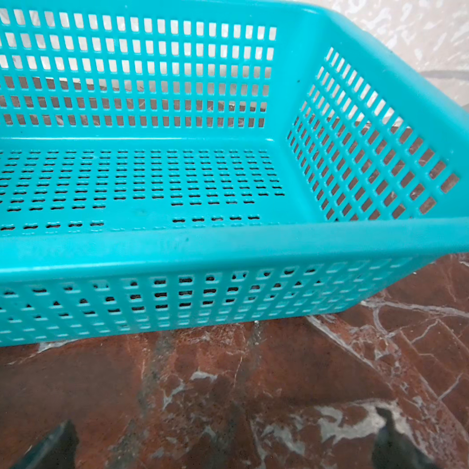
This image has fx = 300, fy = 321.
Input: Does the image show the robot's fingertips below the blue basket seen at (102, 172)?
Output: Yes.
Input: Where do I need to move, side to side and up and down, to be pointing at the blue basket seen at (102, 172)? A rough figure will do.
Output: 99 millimeters left, 39 millimeters up.
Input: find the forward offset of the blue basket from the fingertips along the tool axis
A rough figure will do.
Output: Approx. 207 millimeters.
